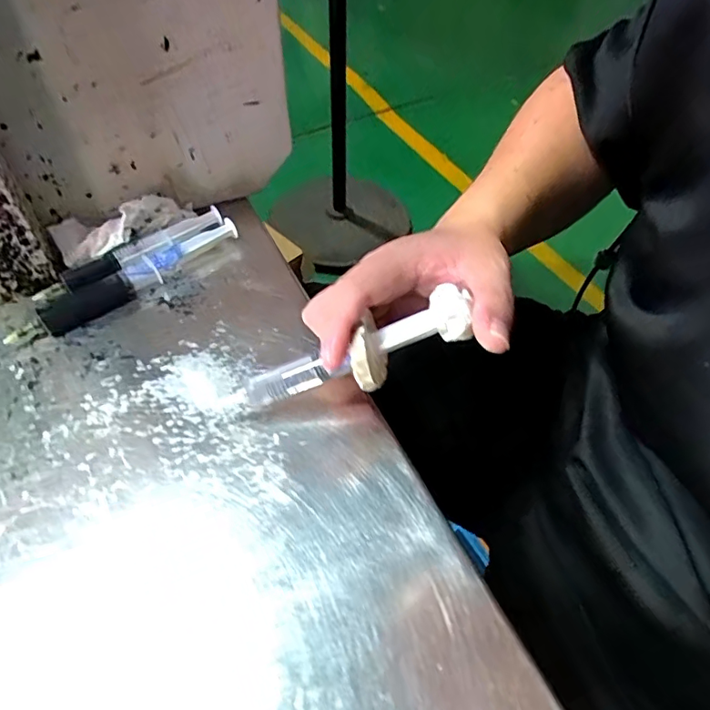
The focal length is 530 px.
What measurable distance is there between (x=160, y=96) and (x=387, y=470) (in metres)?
0.289

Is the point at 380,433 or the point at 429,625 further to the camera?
the point at 380,433

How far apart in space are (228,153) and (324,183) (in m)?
1.162

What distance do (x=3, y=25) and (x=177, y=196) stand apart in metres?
0.146

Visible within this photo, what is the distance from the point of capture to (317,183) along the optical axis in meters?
1.489

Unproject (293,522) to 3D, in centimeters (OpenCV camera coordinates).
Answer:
(-3.2, 8.7, 27.6)

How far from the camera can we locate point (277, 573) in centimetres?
26.0

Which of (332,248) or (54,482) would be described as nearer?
(54,482)

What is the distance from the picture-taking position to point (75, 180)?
37.1cm

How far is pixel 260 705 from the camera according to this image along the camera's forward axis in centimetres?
22.8

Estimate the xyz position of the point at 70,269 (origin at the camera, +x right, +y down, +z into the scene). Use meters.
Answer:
(-0.199, -0.059, 0.368)

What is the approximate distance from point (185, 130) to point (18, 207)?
0.403 feet

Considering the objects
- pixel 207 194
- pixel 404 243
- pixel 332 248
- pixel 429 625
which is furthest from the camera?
pixel 332 248

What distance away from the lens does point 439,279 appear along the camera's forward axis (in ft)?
0.919

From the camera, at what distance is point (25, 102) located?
320 millimetres

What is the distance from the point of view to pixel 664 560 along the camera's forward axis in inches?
10.54

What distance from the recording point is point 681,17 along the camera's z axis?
25.3 cm

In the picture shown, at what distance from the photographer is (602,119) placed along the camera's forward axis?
1.071 feet

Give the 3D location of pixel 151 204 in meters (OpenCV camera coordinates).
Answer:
(-0.146, -0.108, 0.378)

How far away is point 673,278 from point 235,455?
0.248 metres

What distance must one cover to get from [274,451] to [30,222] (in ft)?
0.724

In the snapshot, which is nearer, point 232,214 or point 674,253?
point 674,253

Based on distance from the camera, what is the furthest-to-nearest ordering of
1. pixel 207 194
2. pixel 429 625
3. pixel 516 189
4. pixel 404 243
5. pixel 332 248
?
pixel 332 248, pixel 207 194, pixel 516 189, pixel 404 243, pixel 429 625
